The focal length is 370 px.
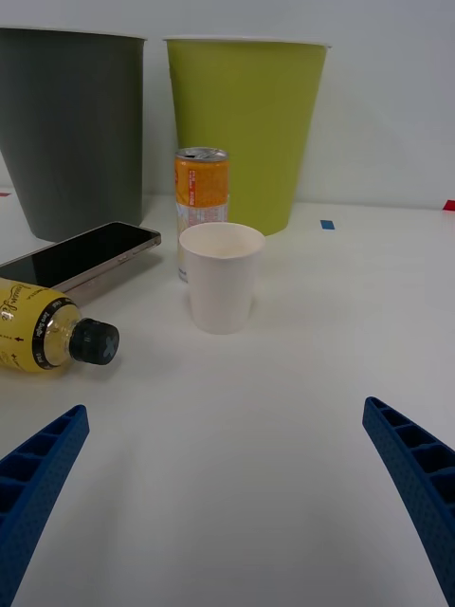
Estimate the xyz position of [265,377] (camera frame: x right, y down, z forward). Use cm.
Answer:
(3.1, 5.7, 29.4)

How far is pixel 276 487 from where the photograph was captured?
0.218 m

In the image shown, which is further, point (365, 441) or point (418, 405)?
point (418, 405)

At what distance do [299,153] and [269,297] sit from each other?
0.217 m

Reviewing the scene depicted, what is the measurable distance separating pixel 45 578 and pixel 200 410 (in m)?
0.124

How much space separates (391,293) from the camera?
408mm

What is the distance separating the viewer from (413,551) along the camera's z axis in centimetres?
19.2

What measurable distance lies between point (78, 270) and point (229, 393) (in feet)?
0.584

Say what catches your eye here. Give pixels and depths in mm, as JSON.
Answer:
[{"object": "black phone", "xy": [81, 255], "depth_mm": 363}, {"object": "gray bin", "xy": [72, 124], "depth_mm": 398}, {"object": "light green bin", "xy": [245, 124], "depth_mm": 428}, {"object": "white paper cup", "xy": [220, 274], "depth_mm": 294}, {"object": "yellow-labelled bottle", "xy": [37, 336], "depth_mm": 246}]

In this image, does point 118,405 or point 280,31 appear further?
point 280,31

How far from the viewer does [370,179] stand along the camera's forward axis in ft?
2.081

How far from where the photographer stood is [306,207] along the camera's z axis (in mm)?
638

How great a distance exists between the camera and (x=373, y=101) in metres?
0.565

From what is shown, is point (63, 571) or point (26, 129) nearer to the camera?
point (63, 571)

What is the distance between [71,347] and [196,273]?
11.1cm

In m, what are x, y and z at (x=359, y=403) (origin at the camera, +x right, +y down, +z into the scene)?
(0.099, 0.074, 0.275)

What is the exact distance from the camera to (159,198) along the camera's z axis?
650 millimetres

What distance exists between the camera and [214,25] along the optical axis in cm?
52.6
